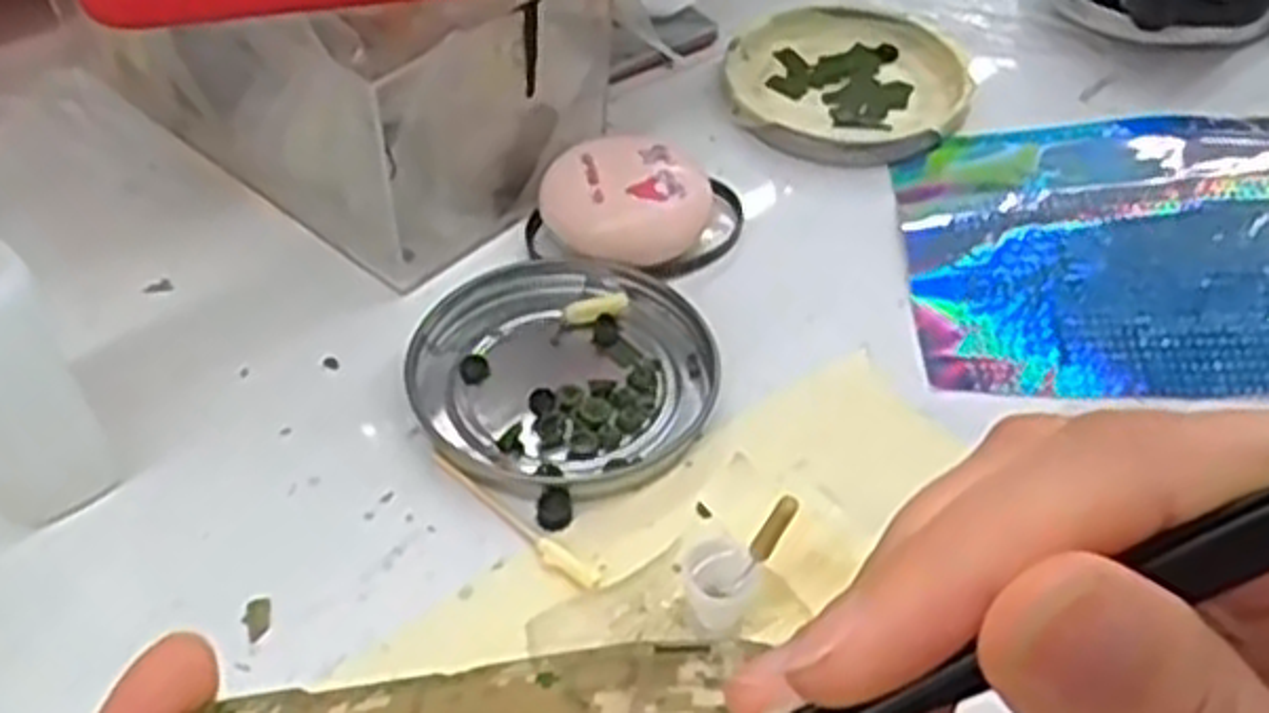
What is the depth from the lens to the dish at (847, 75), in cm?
43.8
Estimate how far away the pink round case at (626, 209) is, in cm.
37.8
